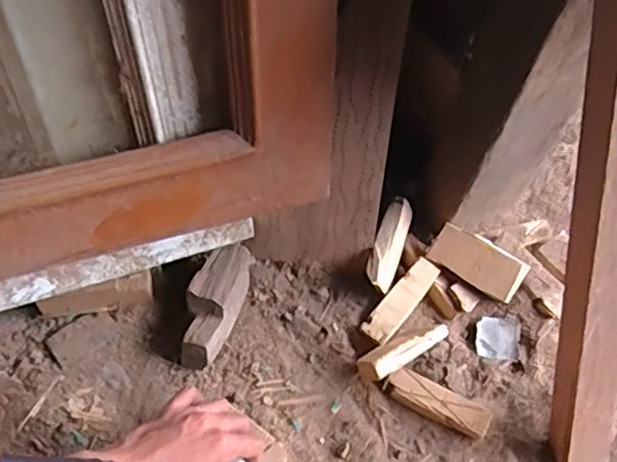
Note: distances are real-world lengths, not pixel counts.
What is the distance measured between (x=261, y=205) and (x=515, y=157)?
0.30 meters

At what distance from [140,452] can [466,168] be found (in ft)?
1.57

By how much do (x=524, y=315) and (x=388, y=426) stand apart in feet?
0.77

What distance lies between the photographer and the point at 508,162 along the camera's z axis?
71.8 centimetres

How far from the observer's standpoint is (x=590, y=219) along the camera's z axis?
0.53m

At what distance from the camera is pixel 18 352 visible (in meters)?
0.73

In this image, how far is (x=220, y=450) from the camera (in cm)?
51.2

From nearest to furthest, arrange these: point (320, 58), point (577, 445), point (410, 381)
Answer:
point (320, 58)
point (577, 445)
point (410, 381)

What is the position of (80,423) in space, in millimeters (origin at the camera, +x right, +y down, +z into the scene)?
(-259, 219, 699)

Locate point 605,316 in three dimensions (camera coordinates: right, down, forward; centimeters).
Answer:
(28.1, 8.1, 58.0)

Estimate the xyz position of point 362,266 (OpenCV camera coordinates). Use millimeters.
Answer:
(70, 47, 799)

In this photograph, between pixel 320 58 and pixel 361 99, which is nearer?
pixel 320 58

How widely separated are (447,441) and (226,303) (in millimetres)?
308

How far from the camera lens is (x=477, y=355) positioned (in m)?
0.78

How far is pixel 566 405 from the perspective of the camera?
2.123ft

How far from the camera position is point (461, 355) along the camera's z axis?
0.78m

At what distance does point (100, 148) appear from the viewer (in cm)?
61.5

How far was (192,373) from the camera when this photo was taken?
0.74 meters

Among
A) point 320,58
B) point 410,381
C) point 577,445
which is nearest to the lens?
point 320,58

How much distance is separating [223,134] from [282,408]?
0.34 meters

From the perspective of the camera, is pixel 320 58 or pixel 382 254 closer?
pixel 320 58

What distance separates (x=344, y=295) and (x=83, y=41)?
43.3 centimetres
